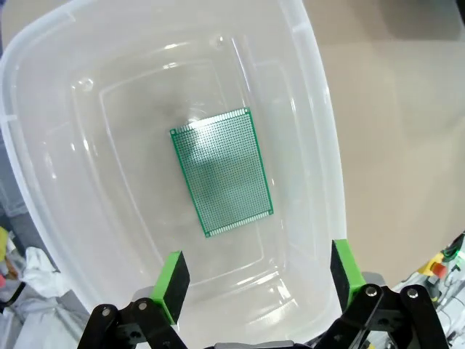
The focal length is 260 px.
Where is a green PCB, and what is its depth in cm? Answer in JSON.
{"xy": [216, 148], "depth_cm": 26.0}
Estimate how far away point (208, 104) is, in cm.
24.7
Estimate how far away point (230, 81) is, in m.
0.245
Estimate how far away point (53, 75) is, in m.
0.176
